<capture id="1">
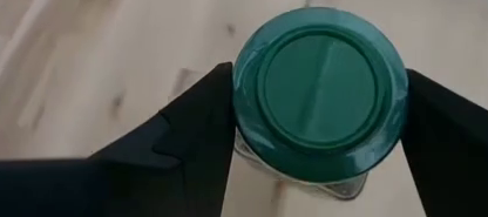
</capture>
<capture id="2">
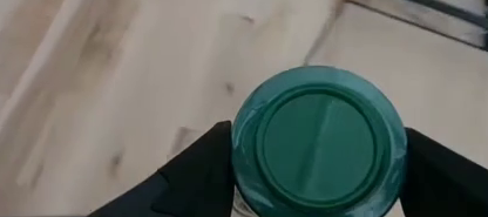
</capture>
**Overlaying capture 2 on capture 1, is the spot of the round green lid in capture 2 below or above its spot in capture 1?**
Below.

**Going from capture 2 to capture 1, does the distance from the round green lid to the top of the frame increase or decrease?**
Decrease.

